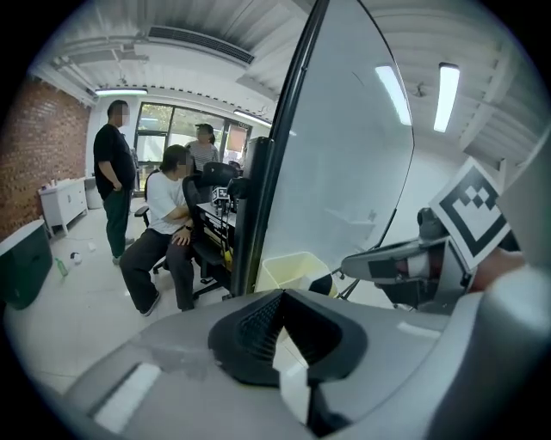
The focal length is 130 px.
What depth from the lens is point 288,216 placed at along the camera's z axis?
198 millimetres

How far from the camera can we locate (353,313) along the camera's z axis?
0.186 ft

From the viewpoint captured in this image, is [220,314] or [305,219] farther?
[305,219]

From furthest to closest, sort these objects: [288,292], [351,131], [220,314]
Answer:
[351,131] → [288,292] → [220,314]

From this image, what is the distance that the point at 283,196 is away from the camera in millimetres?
175

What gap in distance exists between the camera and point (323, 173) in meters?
0.20

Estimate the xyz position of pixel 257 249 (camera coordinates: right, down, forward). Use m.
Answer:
(-0.028, 0.042, 0.181)

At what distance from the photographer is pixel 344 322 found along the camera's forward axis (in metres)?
0.05

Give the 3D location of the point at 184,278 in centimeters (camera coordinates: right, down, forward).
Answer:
(-61.5, 38.7, 71.6)

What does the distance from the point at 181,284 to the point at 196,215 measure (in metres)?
0.49

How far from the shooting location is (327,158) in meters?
0.20

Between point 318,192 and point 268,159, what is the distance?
0.11 metres

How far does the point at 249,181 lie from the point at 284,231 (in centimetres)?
9.8

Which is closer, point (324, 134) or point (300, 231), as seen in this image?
point (324, 134)

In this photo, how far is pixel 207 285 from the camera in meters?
1.11

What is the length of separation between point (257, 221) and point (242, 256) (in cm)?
5.9

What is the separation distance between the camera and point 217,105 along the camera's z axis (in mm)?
2478

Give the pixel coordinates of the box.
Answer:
(289, 270)
